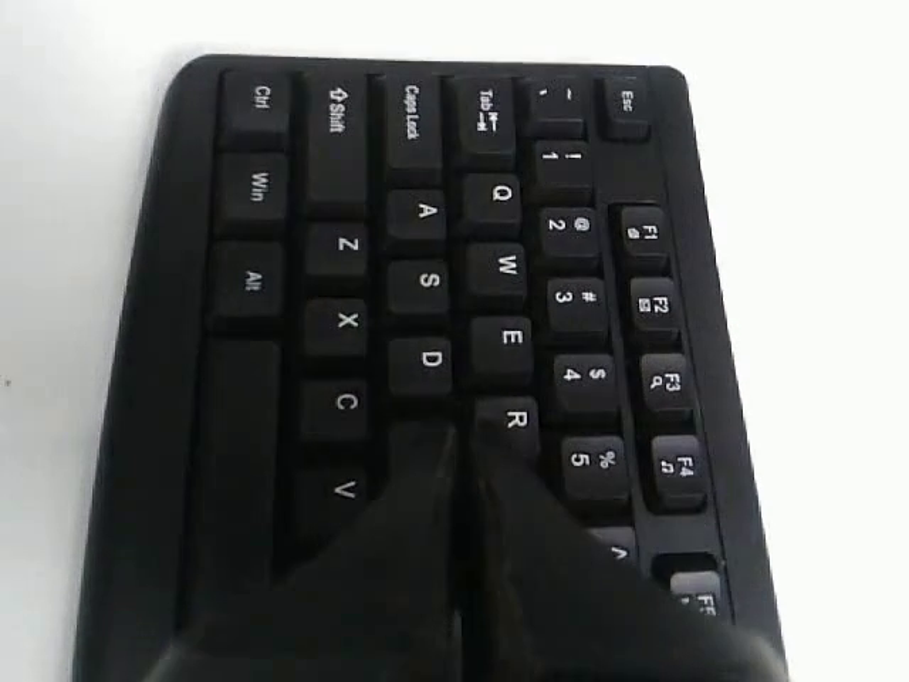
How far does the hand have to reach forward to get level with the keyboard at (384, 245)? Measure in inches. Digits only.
2.4

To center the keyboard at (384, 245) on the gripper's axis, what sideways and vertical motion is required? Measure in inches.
left by 0.7; up by 1.2

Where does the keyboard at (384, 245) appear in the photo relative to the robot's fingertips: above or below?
above

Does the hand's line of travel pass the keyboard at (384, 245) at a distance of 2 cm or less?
no

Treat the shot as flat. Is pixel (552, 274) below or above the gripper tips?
above

